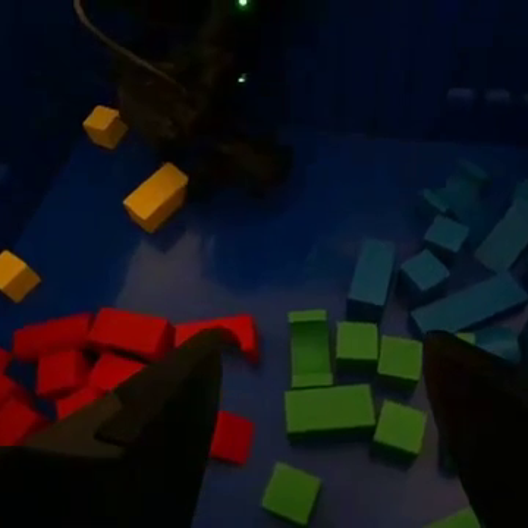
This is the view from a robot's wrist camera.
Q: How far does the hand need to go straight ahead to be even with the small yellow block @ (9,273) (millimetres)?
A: Around 287 mm to go.
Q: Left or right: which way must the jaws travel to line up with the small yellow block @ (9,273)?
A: Easy: left.
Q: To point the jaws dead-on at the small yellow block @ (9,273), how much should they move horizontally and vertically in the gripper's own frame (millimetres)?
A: You'd move 251 mm left and 89 mm down.
